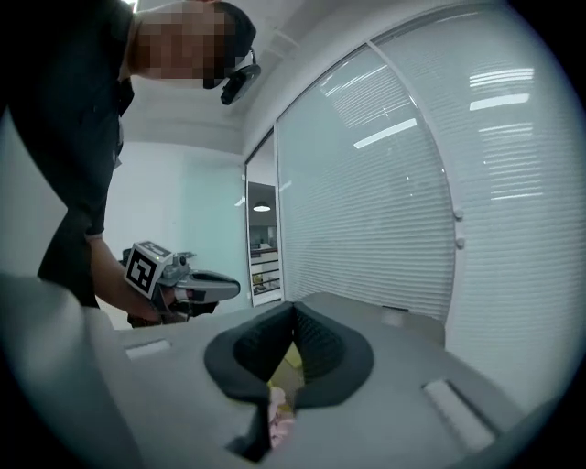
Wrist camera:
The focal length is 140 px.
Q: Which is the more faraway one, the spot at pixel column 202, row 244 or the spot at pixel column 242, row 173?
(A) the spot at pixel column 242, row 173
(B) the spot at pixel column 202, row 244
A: (A) the spot at pixel column 242, row 173
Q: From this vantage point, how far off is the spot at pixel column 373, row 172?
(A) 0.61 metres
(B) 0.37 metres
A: (A) 0.61 metres
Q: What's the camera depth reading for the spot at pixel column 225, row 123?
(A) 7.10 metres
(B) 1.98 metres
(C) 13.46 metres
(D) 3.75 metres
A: (B) 1.98 metres
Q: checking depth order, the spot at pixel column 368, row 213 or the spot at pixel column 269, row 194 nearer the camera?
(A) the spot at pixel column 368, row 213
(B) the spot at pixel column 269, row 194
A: (A) the spot at pixel column 368, row 213
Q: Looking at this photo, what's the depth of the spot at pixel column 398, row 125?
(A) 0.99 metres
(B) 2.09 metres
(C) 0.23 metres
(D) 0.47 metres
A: (D) 0.47 metres
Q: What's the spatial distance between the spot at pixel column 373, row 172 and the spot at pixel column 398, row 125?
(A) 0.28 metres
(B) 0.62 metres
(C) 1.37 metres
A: (A) 0.28 metres
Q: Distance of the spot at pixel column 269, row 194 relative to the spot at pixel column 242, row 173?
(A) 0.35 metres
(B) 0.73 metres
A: (B) 0.73 metres
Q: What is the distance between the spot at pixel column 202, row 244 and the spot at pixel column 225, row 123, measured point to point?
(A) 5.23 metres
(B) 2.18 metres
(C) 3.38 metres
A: (B) 2.18 metres
